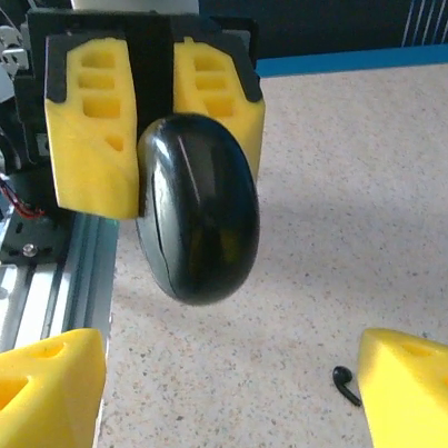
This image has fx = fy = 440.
The lateral offset of the case from the gripper fingertips is 0.7 centimeters left.
Looking down the gripper's axis, the fingertips are behind the case by 1.4 centimeters.
